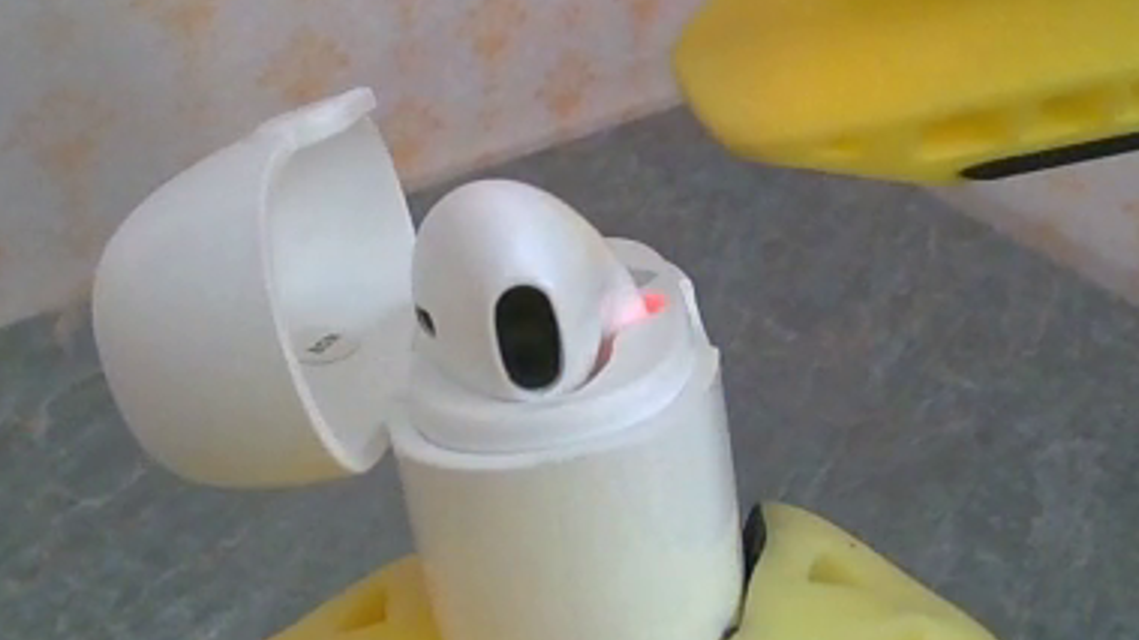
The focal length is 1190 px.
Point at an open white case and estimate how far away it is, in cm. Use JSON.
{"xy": [560, 548], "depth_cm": 6.4}
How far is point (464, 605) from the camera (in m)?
0.067
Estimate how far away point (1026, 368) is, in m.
0.687
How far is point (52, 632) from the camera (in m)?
0.468
